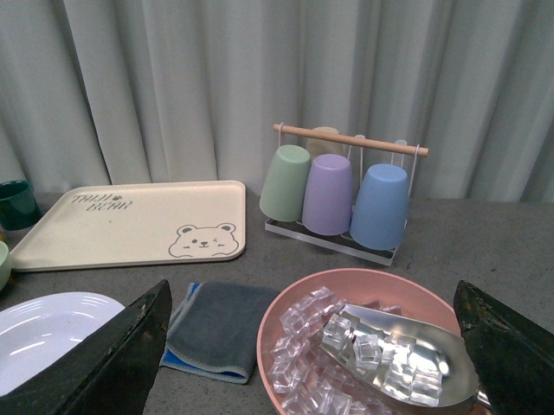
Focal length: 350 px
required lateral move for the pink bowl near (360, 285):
right
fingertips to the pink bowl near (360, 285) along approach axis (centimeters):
22.1
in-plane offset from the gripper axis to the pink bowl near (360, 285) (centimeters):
8.5 right and 19.9 down
